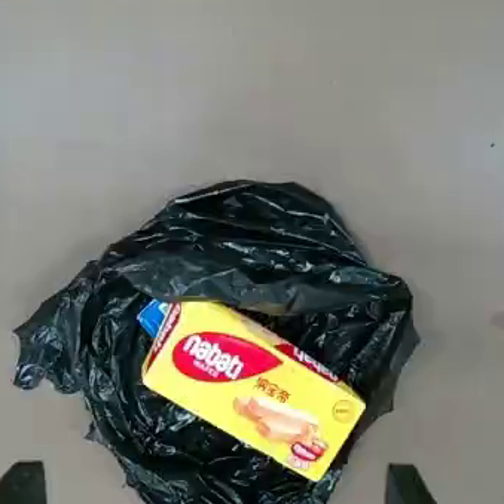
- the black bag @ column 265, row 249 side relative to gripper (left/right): right
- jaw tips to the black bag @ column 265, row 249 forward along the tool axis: 0.421 meters
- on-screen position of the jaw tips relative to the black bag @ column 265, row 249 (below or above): below
